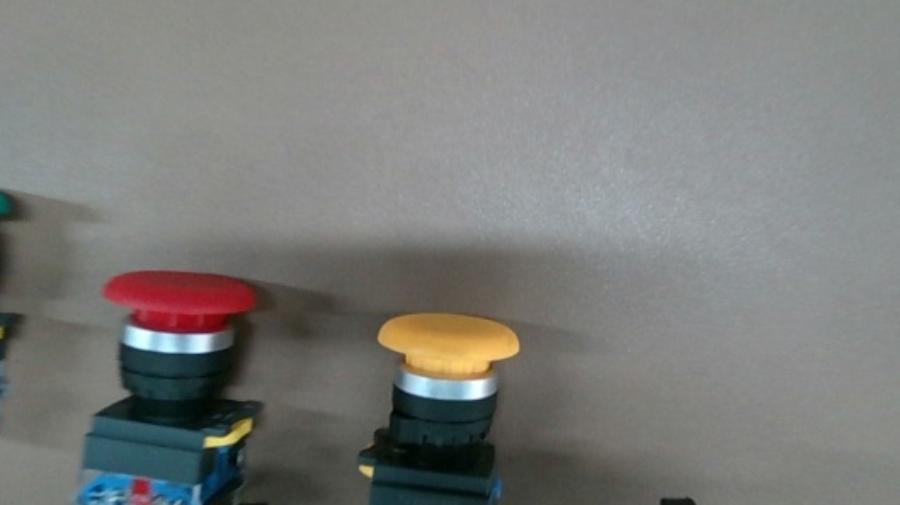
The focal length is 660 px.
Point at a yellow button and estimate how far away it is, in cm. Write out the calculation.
Position in the image: (443, 346)
Edges: (378, 339), (517, 352)
Size in pixels = √((517 - 378)² + (352 - 339)²) = 140 px
Actual size ≈ 3.9 cm
Distance from the camera = focal length × actual size / size in pixels = 660 × 3.9 / 140 = 18.4 cm
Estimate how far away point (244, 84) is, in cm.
20.3
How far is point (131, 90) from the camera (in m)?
0.20
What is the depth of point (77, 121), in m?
0.20
